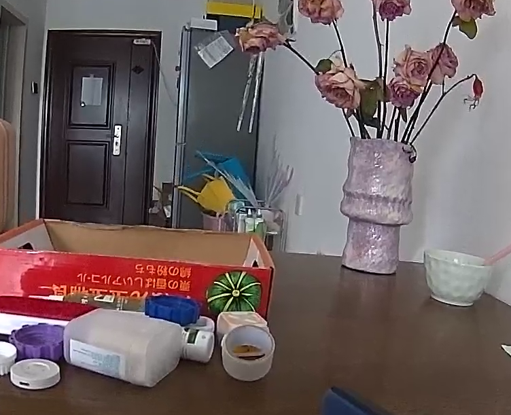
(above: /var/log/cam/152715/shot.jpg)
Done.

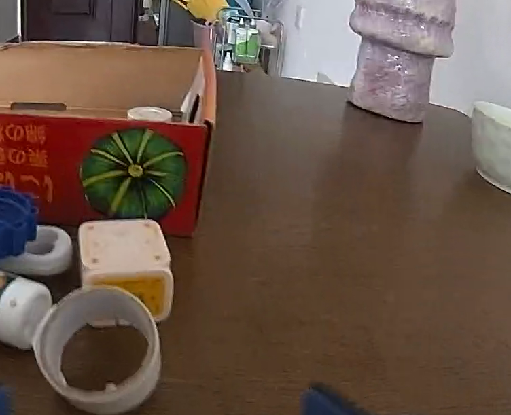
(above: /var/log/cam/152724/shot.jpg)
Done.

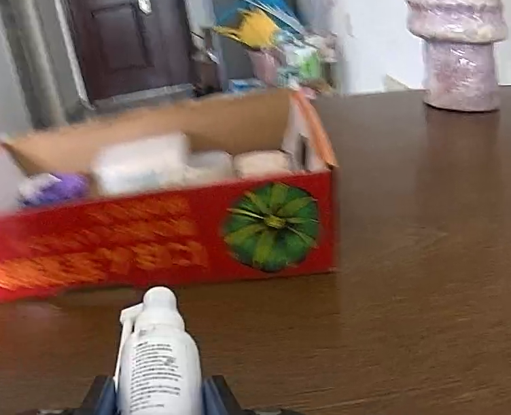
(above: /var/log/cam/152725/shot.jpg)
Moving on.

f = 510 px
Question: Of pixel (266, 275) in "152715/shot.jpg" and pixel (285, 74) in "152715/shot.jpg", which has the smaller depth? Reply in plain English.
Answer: Pixel (266, 275) in "152715/shot.jpg" is nearer.

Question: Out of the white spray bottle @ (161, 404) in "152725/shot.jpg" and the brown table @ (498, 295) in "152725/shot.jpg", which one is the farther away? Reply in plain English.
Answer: It would be the brown table.

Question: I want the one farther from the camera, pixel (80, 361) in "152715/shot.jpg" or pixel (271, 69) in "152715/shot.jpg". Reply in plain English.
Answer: Looks like pixel (271, 69) in "152715/shot.jpg".

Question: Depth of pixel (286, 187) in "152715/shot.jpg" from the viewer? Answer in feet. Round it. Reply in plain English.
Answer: I'd estimate 8 feet.

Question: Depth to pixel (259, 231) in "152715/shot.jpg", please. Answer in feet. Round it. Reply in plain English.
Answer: 8 feet from the camera.

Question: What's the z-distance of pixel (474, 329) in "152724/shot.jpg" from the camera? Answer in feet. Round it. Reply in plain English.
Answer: It's roughly 1 foot from the lens.

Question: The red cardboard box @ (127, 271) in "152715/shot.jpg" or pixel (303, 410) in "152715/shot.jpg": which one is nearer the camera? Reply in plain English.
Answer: Pixel (303, 410) in "152715/shot.jpg" is nearer.

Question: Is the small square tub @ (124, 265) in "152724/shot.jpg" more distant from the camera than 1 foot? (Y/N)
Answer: N

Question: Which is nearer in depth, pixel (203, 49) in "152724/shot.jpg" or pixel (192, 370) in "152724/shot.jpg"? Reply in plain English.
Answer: That would be pixel (192, 370) in "152724/shot.jpg".

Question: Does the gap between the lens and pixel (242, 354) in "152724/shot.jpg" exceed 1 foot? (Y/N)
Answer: N

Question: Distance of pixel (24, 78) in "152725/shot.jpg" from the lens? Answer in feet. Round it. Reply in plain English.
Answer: 12 feet or so.

